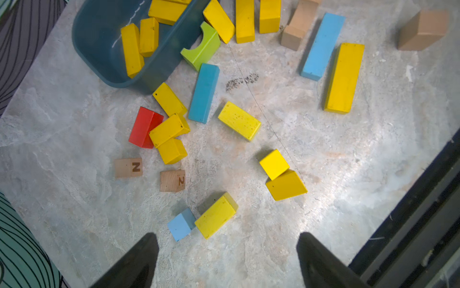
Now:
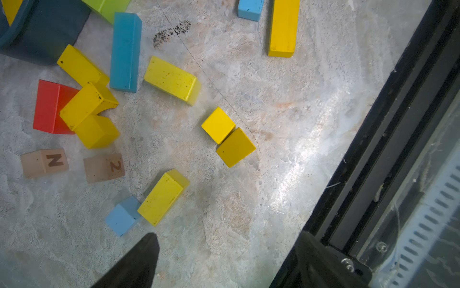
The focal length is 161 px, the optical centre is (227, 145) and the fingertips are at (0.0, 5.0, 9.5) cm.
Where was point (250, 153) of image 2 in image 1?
[301, 194]
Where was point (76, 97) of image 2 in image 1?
[164, 123]
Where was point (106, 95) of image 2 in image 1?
[185, 124]
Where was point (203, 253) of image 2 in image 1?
[240, 273]
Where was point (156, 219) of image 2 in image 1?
[209, 234]
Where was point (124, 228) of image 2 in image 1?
[182, 235]
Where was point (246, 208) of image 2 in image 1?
[286, 242]
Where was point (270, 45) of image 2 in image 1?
[328, 103]
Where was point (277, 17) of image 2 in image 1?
[337, 81]
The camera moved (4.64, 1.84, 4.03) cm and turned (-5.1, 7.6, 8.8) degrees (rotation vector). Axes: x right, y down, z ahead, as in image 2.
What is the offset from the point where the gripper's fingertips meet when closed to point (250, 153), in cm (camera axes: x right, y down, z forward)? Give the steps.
Match in image 1: (301, 194)
Lens distortion: small
Corrected for the turn = (301, 194) rotated by (5.1, -7.6, -8.8) degrees = (280, 167)
Disparity in x = 280 - 250 = 30 px
Pixels from centre = 280 - 227 = 53 px
Depth = (focal length × move right - pixels from centre × move ahead) / disparity = (161 × 4.64 - 53 × 4.03) / 30 = (747.04 - 213.59) / 30 = 533.45 / 30 = 17.8 cm
Right of the camera = (x - centre x) × depth / focal length = (250 - 227) × 17.8 / 161 = 2.5 cm
Down from the camera = (y - centre y) × depth / focal length = (153 - 145) × 17.8 / 161 = 0.9 cm
From the fingertips = (right, down, depth) - fingertips = (2.5, 0.9, 17.8) - (0.0, 5.0, 9.5) = (2.5, -4.1, 8.3) cm
Would the fingertips close on that exact spot? no
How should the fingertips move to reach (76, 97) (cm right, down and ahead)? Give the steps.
Match in image 1: (164, 123)
Lens distortion: small
Corrected for the turn = (164, 123) rotated by (5.1, -7.6, -8.8) degrees = (133, 119)
Disparity in x = 133 - 76 = 57 px
Pixels from centre = 133 - 227 = -94 px
Depth = (focal length × move right - pixels from centre × move ahead) / disparity = (161 × 4.64 - (-94) × 4.03) / 57 = (747.04 - (-378.82)) / 57 = 1125.86 / 57 = 19.8 cm
Right of the camera ≈ -18.6 cm
Down from the camera ≈ -5.5 cm
From the fingertips = (right, down, depth) - fingertips = (-18.6, -5.5, 19.8) - (0.0, 5.0, 9.5) = (-18.6, -10.5, 10.3) cm
Would the fingertips close on that exact spot? no
